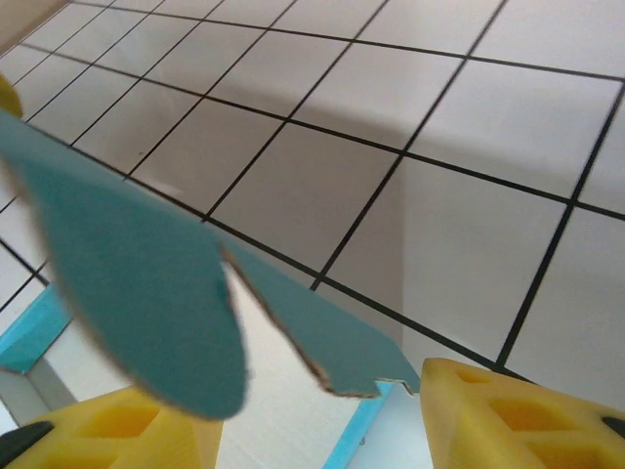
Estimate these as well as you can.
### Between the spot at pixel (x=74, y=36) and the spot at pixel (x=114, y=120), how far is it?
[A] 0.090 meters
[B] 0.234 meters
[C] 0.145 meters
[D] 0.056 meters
B

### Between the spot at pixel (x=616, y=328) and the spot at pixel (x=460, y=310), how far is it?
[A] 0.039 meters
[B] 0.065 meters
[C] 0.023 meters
B

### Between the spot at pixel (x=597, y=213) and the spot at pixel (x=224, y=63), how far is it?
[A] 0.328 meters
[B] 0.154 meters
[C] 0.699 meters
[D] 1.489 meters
A

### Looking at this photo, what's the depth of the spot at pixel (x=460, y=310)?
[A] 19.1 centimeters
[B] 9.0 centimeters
A

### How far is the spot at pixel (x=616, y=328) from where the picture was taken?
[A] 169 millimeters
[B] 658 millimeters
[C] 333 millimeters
A

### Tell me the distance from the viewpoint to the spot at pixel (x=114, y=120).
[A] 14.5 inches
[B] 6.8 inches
A

